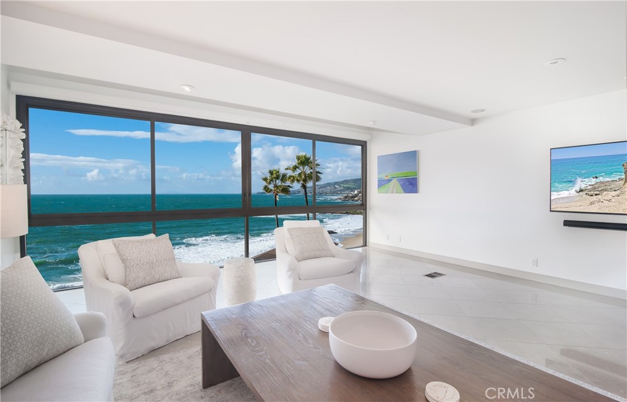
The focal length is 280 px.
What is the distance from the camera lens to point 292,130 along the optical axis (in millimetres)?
5016

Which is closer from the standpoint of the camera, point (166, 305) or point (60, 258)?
point (166, 305)

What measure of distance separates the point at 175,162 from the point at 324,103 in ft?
22.1

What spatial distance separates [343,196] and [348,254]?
14.5 feet

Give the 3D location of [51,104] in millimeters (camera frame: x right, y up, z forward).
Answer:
(-2964, 1096, 3223)

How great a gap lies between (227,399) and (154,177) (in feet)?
9.93

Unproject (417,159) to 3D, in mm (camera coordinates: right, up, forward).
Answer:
(1955, 784, 5359)

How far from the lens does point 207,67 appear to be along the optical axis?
2461 mm

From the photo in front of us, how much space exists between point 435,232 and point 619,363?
3.16 meters

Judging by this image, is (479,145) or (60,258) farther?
(60,258)

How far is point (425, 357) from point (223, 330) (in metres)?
1.03

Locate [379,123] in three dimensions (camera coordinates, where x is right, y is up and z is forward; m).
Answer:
(1.04, 1.20, 4.44)

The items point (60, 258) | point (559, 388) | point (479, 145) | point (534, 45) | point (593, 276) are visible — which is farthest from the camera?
point (60, 258)

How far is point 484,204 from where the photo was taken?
14.6ft

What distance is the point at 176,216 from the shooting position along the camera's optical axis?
13.0 ft

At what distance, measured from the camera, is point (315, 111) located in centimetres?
380

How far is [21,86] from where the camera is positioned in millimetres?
2990

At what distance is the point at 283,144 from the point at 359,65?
710cm

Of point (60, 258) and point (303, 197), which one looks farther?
point (60, 258)

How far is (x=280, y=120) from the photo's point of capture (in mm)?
4707

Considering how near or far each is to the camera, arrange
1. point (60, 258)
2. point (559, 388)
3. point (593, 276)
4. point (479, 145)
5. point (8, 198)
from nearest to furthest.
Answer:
1. point (559, 388)
2. point (8, 198)
3. point (593, 276)
4. point (479, 145)
5. point (60, 258)

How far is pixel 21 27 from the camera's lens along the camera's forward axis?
1.82 m

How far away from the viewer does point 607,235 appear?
3.32 metres
